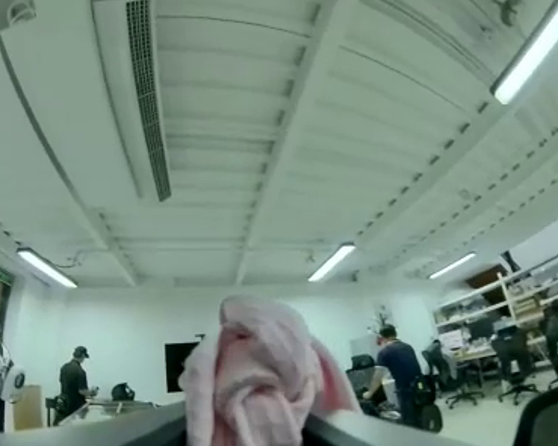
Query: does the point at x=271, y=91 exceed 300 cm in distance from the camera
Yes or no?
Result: no
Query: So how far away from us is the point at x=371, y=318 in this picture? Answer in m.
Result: 4.347
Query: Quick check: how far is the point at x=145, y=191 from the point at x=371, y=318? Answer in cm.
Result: 458.2
